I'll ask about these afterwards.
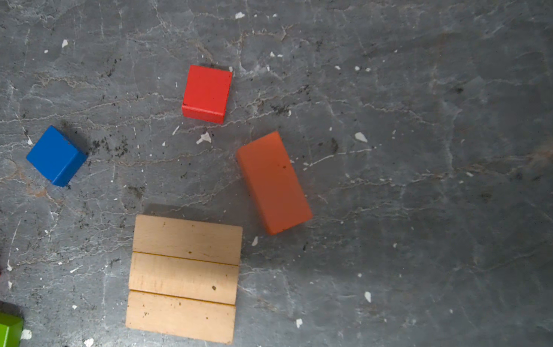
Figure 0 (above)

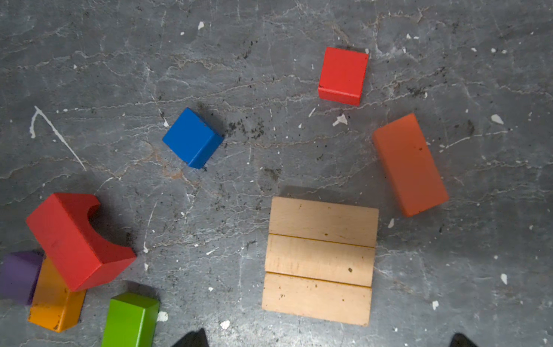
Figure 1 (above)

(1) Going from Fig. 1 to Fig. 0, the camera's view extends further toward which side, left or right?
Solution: right
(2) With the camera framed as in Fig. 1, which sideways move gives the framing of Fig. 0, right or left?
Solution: right
